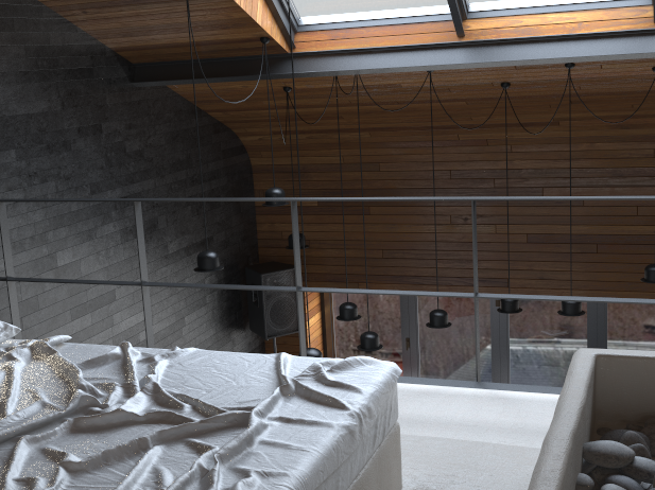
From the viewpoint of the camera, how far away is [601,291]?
29.3 ft

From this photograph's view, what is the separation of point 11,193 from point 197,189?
2.67m

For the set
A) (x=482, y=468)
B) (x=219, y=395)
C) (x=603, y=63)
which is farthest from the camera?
(x=603, y=63)

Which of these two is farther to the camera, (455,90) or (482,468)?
(455,90)

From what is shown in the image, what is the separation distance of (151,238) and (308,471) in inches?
231

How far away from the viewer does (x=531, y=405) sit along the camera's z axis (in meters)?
4.31

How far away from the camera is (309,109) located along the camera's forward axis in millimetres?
8566

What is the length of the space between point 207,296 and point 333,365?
6.08 m

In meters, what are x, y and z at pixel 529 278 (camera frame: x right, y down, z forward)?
(1.94, 0.32, 9.14)

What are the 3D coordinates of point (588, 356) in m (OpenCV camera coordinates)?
(0.86, 0.37, 3.15)

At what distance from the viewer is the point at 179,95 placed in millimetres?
8386

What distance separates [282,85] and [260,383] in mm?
5340

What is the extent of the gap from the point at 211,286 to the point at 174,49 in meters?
2.84

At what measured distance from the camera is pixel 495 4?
6.70m

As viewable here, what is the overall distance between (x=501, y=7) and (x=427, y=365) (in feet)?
15.1

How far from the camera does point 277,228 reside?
9.93 metres

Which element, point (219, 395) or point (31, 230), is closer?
point (219, 395)

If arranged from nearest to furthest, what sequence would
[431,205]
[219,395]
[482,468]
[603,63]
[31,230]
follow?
[219,395], [482,468], [31,230], [603,63], [431,205]

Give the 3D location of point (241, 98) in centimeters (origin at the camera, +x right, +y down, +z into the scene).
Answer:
(-77, -131, 836)

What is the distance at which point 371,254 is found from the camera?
379 inches

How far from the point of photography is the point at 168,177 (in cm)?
821

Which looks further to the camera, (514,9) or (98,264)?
(98,264)

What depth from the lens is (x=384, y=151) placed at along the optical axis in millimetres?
9273
